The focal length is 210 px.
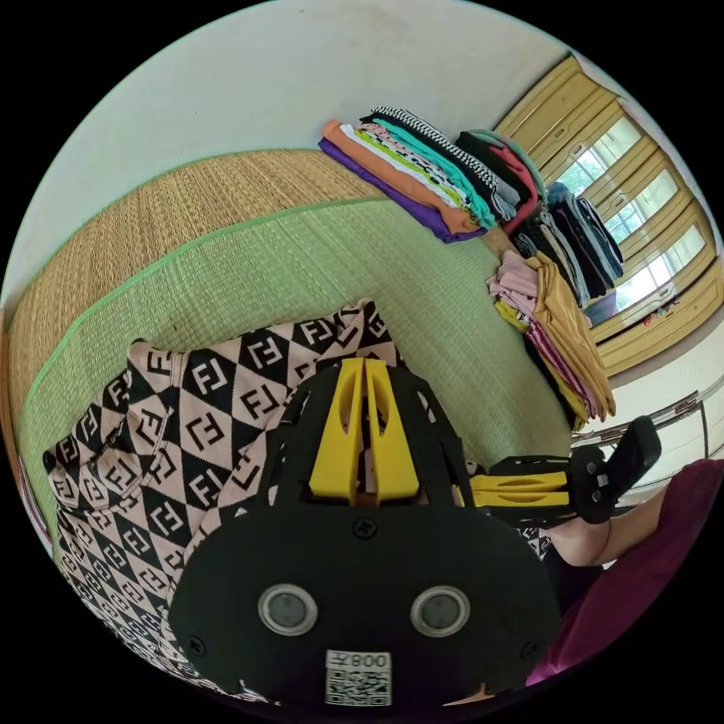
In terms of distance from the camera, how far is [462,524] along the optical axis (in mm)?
46

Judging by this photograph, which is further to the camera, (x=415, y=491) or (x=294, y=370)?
(x=294, y=370)

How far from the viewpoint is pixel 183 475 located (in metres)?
0.124

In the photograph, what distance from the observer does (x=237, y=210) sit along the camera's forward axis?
0.772 ft

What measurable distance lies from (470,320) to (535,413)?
23.2cm

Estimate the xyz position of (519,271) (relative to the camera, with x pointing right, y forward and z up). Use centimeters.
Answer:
(43.3, 45.7, 26.7)

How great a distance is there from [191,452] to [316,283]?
0.743 ft

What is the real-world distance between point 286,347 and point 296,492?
6.16 inches

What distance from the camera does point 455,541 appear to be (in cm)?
4.2

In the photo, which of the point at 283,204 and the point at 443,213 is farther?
the point at 443,213

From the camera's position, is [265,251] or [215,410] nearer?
[215,410]

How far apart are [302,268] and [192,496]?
27.1cm

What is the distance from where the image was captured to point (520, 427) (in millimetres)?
310

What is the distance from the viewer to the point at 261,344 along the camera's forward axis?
7.24 inches

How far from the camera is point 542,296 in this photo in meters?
0.360

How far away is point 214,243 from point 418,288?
1.003 ft

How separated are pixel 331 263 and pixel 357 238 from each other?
0.085 meters

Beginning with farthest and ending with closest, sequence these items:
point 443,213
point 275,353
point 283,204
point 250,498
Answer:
point 443,213 > point 283,204 > point 275,353 > point 250,498

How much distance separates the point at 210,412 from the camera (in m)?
0.148

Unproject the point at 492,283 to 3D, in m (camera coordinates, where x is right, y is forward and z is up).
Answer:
(0.301, 0.422, 0.198)

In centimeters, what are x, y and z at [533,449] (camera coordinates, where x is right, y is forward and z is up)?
(31.7, 30.3, -15.2)

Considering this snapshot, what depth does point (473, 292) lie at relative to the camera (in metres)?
0.399

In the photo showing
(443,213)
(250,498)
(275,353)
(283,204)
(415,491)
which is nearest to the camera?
(415,491)
